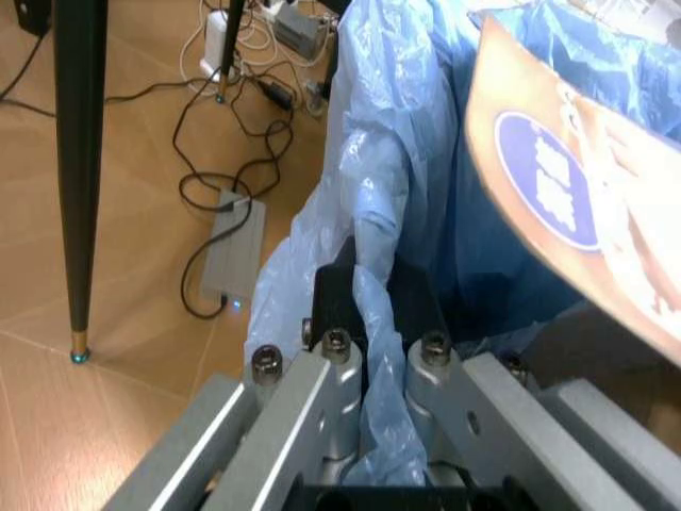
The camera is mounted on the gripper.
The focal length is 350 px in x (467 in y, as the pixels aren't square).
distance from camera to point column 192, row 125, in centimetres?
108 cm or so.
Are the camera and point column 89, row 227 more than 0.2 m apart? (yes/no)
yes
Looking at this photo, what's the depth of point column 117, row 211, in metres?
It's roughly 0.87 m from the lens.
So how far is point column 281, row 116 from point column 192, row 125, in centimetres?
I'd say 32 cm.
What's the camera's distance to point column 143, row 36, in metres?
Its depth is about 1.17 m.
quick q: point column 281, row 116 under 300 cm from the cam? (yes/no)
yes
